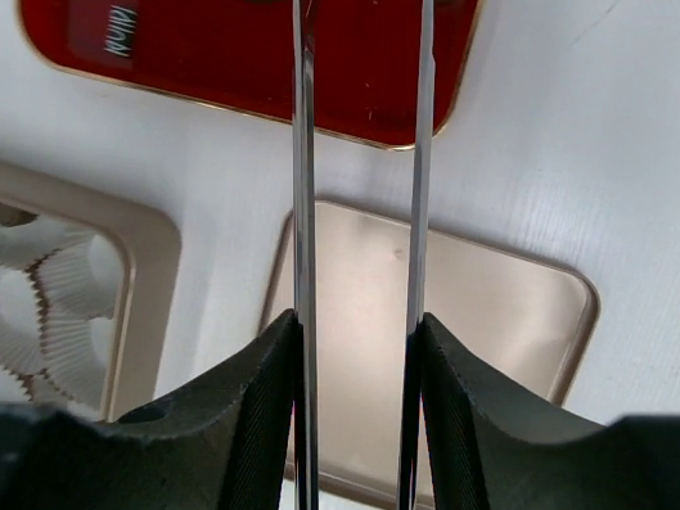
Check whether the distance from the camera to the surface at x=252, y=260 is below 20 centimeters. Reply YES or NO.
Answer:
NO
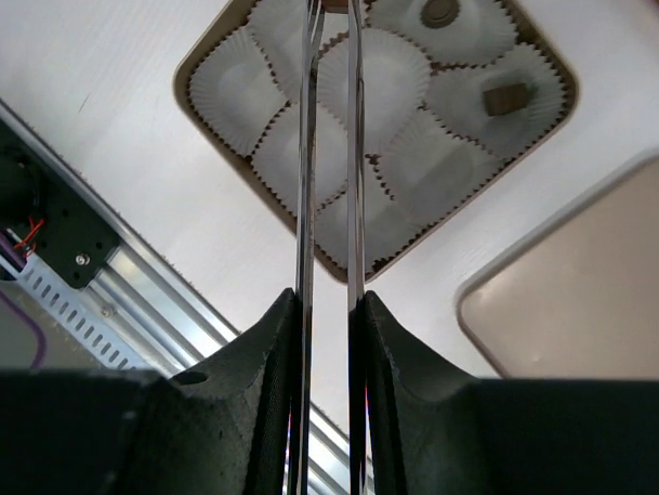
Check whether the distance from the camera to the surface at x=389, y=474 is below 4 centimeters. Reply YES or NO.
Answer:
NO
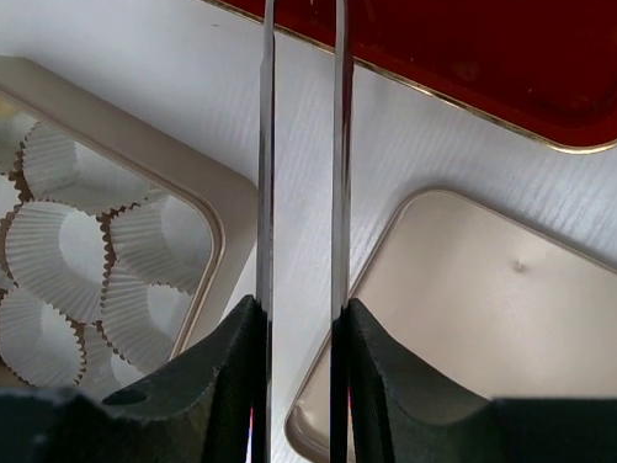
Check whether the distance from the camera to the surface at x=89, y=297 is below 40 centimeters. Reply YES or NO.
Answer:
YES
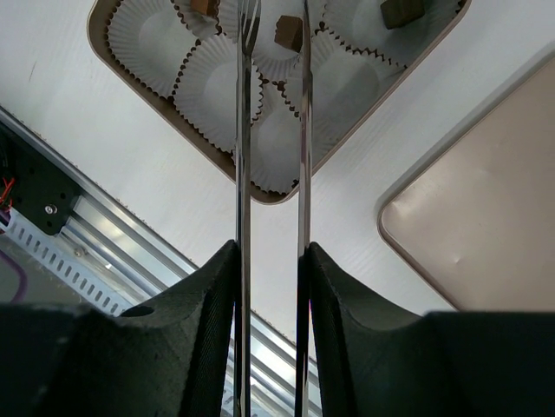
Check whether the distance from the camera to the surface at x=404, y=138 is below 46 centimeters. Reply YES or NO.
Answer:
YES
